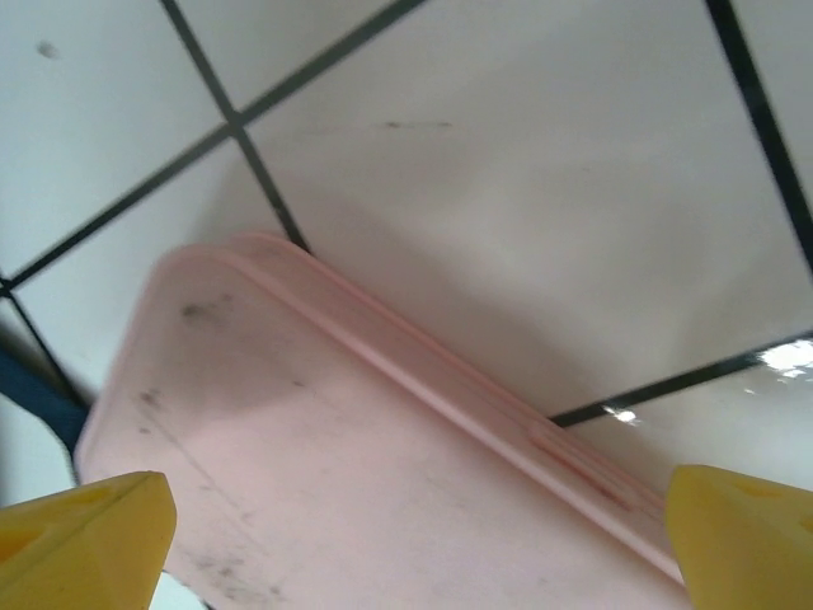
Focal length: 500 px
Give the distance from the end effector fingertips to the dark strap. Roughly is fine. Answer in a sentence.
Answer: Measured from the fingertips, the dark strap is 0.15m away.
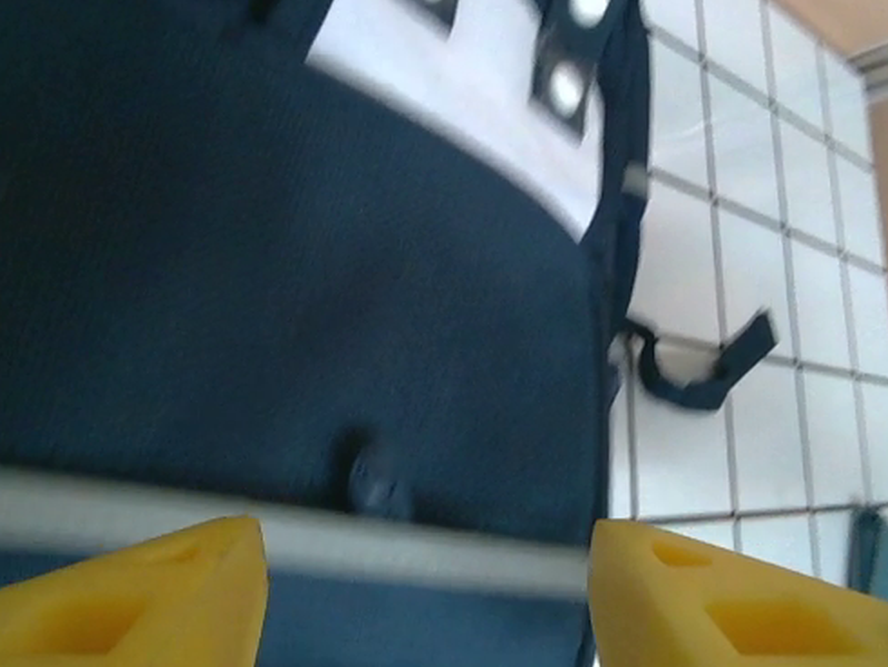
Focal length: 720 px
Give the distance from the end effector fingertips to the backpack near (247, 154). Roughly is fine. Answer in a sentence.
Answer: Measured from the fingertips, the backpack is 0.09m away.
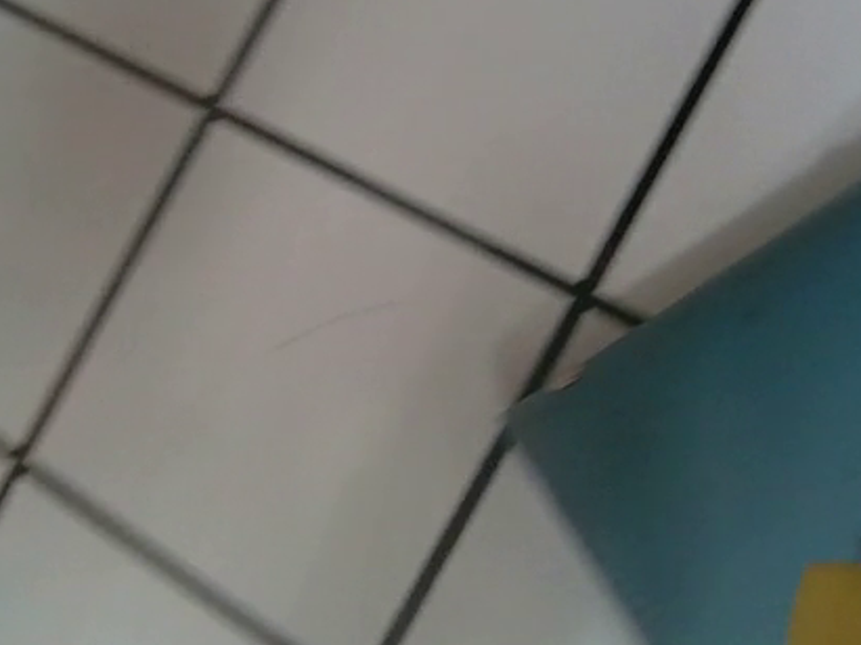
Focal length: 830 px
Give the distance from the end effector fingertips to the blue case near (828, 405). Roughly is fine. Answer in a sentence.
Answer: Measured from the fingertips, the blue case is 0.10m away.
